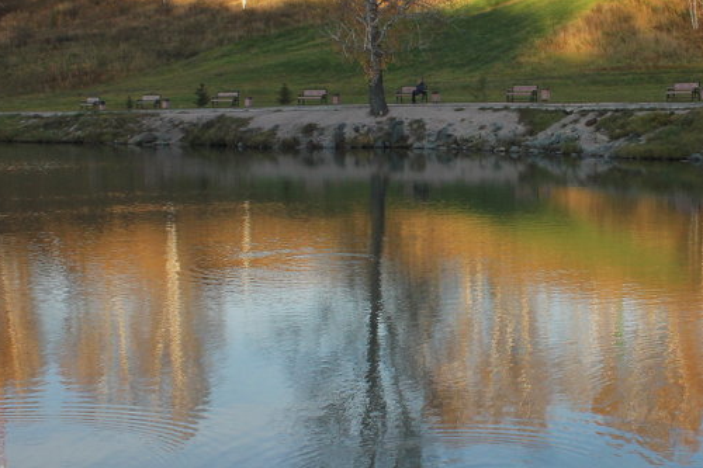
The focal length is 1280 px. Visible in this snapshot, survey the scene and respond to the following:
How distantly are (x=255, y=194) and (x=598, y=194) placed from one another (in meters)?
8.76

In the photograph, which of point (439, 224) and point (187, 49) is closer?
point (439, 224)

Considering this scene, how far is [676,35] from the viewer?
203ft

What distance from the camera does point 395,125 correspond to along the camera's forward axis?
48.3 m

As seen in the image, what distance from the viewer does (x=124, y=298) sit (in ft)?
61.4

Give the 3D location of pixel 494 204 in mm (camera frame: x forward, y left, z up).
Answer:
(29495, -3294, 679)

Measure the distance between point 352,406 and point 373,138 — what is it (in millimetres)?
35704

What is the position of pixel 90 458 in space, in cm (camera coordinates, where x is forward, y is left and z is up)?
(1145, 220, -191)

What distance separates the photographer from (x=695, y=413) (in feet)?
38.7

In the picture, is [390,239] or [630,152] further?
[630,152]

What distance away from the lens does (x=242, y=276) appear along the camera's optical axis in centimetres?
2058

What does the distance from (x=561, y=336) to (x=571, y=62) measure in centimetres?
4769

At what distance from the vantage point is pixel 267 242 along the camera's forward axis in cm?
2427

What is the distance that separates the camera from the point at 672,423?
37.9 ft

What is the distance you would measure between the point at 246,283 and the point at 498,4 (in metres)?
56.5

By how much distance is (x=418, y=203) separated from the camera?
99.3ft

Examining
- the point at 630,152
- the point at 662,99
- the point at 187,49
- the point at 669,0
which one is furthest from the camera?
the point at 187,49

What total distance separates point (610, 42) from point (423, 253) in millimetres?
42881

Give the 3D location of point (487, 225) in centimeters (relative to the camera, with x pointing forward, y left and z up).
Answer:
(2576, -273, 17)

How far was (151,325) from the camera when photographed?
16894 mm

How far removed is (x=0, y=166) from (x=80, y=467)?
113 feet

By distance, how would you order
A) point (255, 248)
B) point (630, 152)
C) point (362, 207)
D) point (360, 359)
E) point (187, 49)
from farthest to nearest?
point (187, 49) > point (630, 152) > point (362, 207) > point (255, 248) > point (360, 359)

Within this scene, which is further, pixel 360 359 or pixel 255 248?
pixel 255 248
